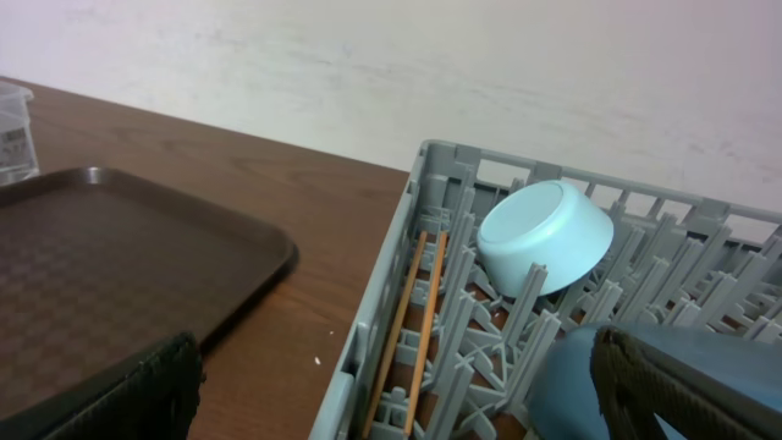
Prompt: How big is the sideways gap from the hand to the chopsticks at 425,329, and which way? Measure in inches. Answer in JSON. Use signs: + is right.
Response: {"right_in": 1.1}

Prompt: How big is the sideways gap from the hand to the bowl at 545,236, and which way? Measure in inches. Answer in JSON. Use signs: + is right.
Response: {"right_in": 4.8}

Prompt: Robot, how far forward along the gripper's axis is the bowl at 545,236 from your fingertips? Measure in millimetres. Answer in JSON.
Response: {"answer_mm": 202}

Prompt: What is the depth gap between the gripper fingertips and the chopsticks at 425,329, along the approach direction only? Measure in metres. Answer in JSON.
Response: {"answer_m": 0.174}

